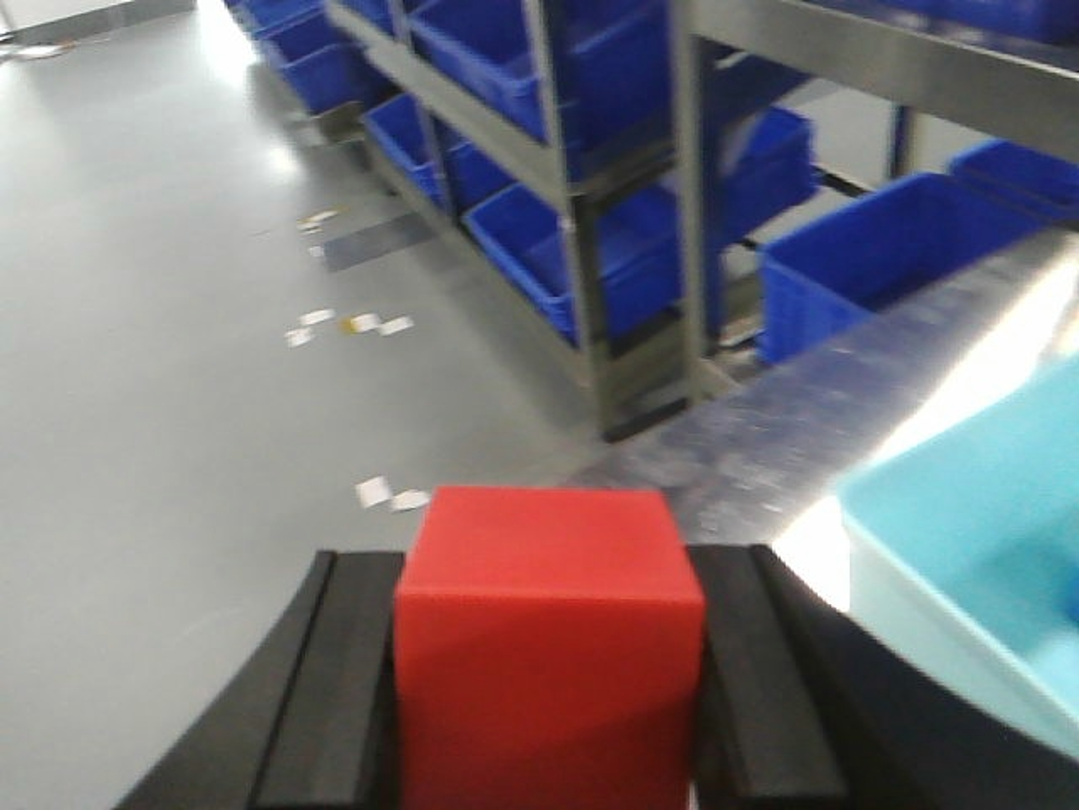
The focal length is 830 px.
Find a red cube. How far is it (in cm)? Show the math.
Location: (548, 620)
Edges: (395, 648), (700, 648)
Apparent size = 700 - 395 = 305 px
Physical size ≈ 3.2 cm
Distance from the camera = focal length · physical size / apparent size = 830 · 3.2 / 305 = 8.7 cm
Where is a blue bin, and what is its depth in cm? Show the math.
Location: (907, 235)
Edges: (764, 308), (985, 197)
Apparent size = √((985 - 764)² + (308 - 197)²) = 247 px
Physical size ≈ 34.5 cm
Distance from the camera = focal length · physical size / apparent size = 830 · 34.5 / 247 = 115.9 cm
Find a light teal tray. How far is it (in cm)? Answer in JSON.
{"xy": [961, 523], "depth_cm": 36.6}
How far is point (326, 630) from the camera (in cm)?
9.1
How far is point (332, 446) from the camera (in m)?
1.570
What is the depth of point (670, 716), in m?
0.092
